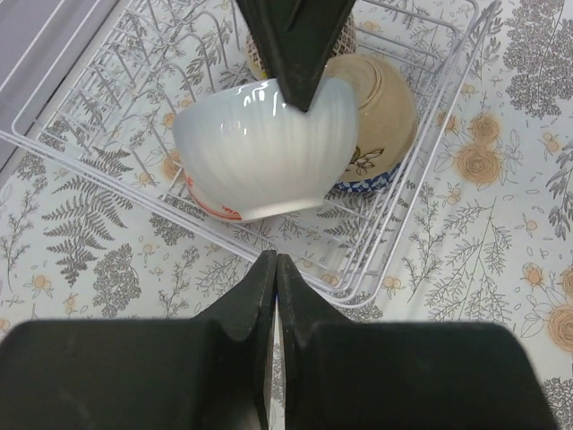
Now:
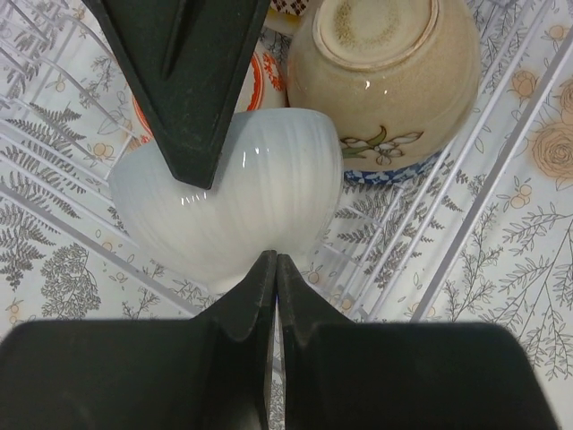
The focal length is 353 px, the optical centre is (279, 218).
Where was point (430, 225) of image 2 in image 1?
[391, 219]
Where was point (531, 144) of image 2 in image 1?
[456, 160]
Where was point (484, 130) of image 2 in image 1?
[422, 151]
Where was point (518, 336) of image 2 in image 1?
[465, 298]
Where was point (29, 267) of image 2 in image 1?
[85, 267]
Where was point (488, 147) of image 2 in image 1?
[426, 163]
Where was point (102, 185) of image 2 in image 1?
[145, 202]
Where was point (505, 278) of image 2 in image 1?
[449, 254]
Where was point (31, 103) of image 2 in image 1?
[93, 146]
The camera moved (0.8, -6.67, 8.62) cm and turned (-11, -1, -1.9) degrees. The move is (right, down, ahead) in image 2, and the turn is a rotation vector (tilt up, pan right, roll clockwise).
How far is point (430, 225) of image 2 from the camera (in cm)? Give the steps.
Same point in image 1: (391, 219)
Lens distortion: small
Without the rotation = (391, 219) rotated by (11, 1, 1.9) degrees = (401, 154)
Parallax in y = 154 − 225 = -71 px
Pixels from centre = 154 − 218 = -64 px
Depth = (focal length × move down − pixels from centre × move ahead) ÷ parallax = (353 × (-6.67) − (-64) × 8.62) ÷ (-71) = (-2354.51 − (-551.68)) ÷ (-71) = -1802.83 ÷ (-71) = 25.4 cm
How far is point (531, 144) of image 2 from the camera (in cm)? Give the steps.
Same point in image 1: (456, 160)
Lens distortion: small
Without the rotation = (456, 160) rotated by (11, 1, 1.9) degrees = (476, 93)
Parallax in x = 476 − 531 = -55 px
Pixels from centre = 476 − 279 = 197 px
Depth = (focal length × move right − pixels from centre × move ahead) ÷ parallax = (353 × 0.8 − 197 × 8.62) ÷ (-55) = (282.4 − 1698.14) ÷ (-55) = -1415.74 ÷ (-55) = 25.7 cm
